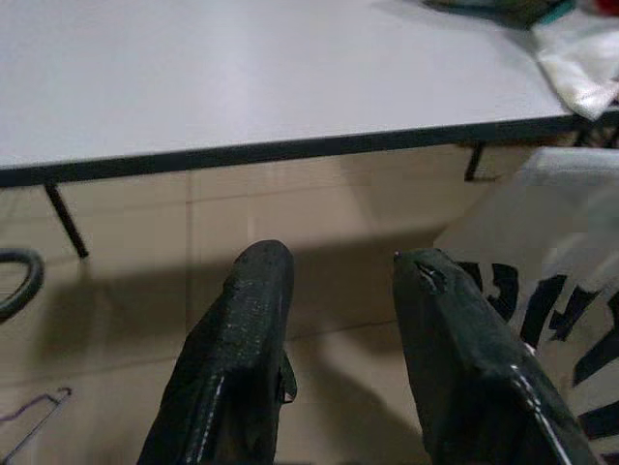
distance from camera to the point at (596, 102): 28.7 centimeters
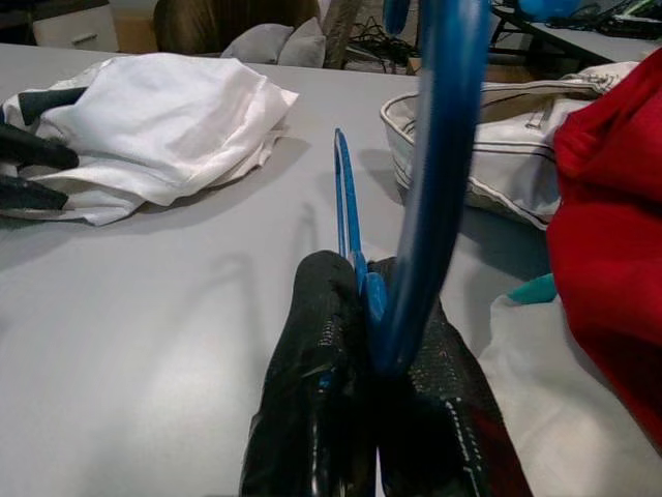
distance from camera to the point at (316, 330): 6.4 centimeters
